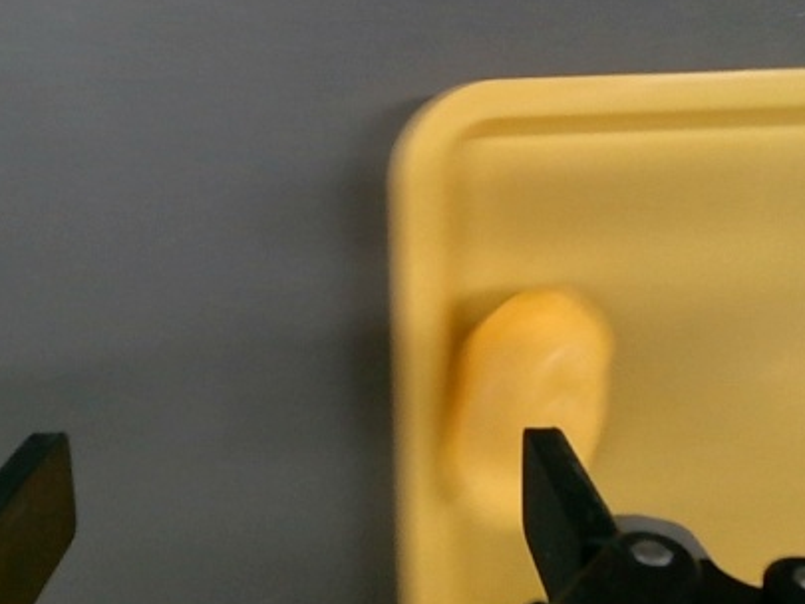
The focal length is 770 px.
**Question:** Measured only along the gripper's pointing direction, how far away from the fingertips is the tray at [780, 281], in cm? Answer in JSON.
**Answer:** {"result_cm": 15.7}

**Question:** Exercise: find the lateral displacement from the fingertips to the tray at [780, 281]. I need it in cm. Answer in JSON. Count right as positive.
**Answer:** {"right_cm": 19.0}

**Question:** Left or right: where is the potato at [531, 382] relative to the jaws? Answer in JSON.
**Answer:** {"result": "right"}

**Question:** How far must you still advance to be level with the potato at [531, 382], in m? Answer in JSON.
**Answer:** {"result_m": 0.108}

